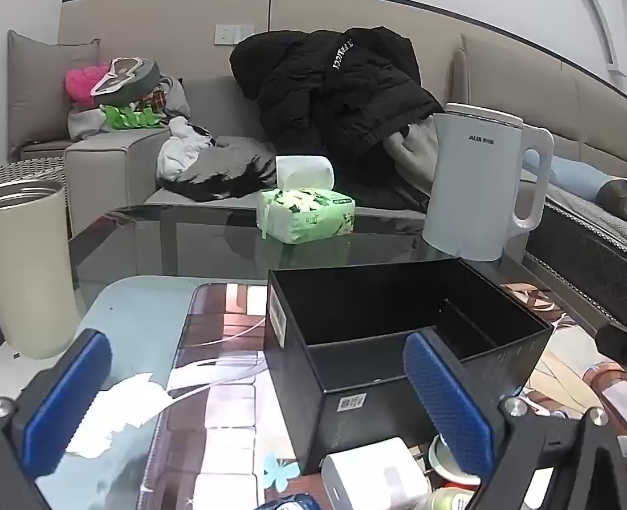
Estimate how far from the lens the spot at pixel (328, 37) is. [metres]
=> Looks like 1.08 m.
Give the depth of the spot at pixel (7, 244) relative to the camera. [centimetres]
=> 16 cm or so.
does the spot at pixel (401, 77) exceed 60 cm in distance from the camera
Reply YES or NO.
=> YES
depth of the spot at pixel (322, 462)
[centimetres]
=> I'd say 17 cm.
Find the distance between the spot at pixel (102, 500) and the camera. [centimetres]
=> It's roughly 13 cm from the lens.
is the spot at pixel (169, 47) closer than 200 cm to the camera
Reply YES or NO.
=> YES
